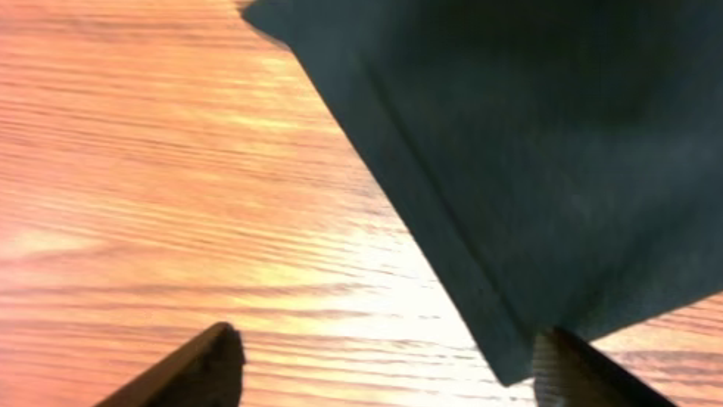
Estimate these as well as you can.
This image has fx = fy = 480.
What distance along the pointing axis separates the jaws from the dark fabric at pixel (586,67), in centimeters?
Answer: The dark fabric at pixel (586,67): 6.2 centimeters.
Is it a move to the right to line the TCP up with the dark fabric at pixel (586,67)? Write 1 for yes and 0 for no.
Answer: 1
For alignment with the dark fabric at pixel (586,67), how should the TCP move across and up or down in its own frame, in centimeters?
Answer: It's 5.5 centimeters right and 4.3 centimeters up.
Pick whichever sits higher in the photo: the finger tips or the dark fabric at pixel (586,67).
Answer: The dark fabric at pixel (586,67) is higher in the photo.
